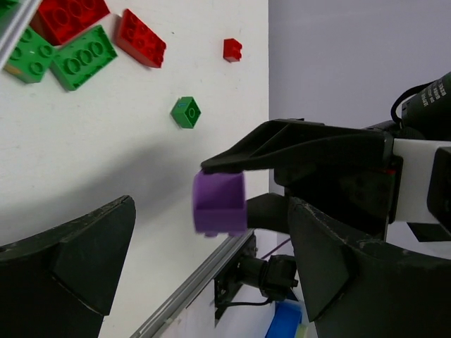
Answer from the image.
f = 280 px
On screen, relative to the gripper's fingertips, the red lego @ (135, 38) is higher.
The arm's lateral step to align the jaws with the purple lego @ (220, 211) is 0.5 cm to the right.
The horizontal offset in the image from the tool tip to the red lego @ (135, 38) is 8.5 cm to the left.
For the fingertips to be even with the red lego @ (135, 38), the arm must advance 20.8 cm.
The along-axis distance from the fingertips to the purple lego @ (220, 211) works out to 0.8 cm.
